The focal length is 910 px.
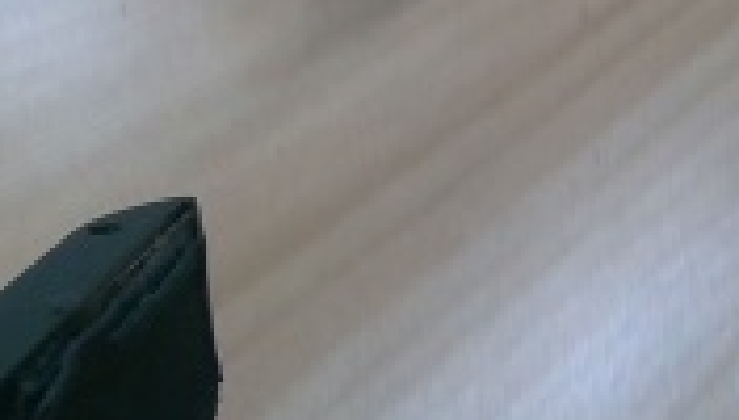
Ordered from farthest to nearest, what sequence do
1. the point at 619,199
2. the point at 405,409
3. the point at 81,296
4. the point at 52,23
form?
the point at 52,23 > the point at 619,199 > the point at 405,409 > the point at 81,296

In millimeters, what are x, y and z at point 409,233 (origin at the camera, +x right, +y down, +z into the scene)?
(8, 5, 179)

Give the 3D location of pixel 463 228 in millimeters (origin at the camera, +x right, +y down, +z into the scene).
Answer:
(19, 4, 178)

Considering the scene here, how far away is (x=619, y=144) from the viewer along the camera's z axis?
7.34 inches

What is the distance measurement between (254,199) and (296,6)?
0.190ft

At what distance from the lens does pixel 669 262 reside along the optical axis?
0.17 metres

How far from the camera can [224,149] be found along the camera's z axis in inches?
7.76

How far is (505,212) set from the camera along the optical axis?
0.18 m

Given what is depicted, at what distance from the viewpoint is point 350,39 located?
21.4 centimetres

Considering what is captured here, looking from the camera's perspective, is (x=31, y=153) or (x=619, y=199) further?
(x=31, y=153)

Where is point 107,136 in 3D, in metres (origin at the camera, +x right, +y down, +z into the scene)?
(-0.054, -0.015, 0.203)

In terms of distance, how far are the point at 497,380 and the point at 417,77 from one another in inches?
3.00

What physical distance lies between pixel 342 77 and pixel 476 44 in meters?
0.03

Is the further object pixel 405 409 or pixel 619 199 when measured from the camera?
pixel 619 199

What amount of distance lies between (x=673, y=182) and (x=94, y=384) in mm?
131

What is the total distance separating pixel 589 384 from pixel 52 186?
0.376ft

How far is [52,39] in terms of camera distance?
22.3cm

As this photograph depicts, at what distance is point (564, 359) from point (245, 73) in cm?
9.8

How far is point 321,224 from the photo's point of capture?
7.17 inches

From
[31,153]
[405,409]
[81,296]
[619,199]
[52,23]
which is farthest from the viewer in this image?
[52,23]

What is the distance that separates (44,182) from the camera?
197 mm

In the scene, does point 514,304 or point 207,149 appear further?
point 207,149

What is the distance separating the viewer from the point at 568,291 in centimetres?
16.6
